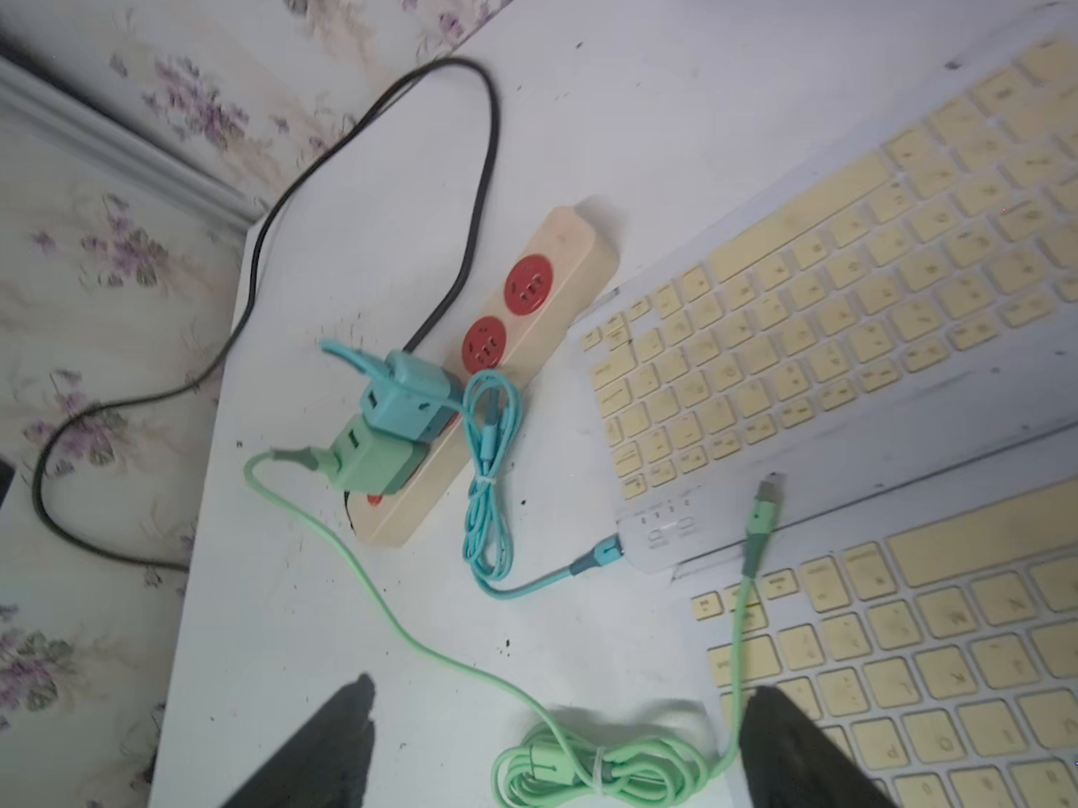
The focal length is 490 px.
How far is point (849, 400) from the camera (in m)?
0.212
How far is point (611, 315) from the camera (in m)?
0.299
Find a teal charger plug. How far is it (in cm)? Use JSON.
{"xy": [414, 417], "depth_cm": 30.3}
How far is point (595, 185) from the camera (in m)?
0.332
